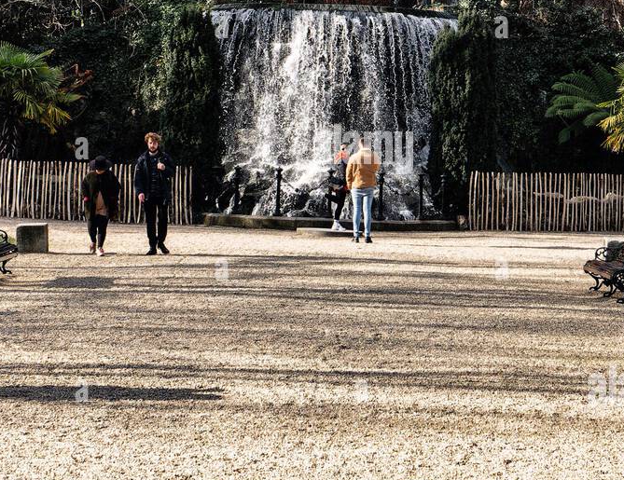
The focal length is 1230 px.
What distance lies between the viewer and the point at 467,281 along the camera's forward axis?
16882 millimetres

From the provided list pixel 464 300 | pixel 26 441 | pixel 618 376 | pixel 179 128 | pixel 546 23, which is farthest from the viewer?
pixel 546 23

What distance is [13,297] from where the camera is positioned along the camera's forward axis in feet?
47.0

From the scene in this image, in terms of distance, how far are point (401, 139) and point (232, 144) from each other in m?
4.51

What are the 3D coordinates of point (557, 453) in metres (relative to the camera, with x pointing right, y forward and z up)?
(1.49, 7.45, -1.30)

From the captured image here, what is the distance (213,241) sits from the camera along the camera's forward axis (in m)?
22.6

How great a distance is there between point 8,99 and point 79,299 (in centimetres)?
1683

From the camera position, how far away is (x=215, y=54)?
29362 mm

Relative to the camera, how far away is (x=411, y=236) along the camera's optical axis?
25779 millimetres

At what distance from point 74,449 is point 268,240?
15.9 meters

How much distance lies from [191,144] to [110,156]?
199 inches

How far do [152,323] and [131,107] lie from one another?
2075 centimetres

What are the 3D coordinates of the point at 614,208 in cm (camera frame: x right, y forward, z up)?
(715, 2875, 75)

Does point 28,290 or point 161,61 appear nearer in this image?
point 28,290

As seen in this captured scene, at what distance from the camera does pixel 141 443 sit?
7.55m

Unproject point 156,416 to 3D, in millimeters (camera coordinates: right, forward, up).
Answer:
(-1039, 8305, -1177)

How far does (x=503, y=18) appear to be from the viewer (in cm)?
3662

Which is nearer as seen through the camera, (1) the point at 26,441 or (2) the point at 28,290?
(1) the point at 26,441

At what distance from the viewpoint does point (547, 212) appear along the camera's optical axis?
28.5 metres

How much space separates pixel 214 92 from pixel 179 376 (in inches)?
786

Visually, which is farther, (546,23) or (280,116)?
(546,23)

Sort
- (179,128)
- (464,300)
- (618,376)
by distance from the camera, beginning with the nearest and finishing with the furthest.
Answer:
(618,376)
(464,300)
(179,128)

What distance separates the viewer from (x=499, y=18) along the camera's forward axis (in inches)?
1444
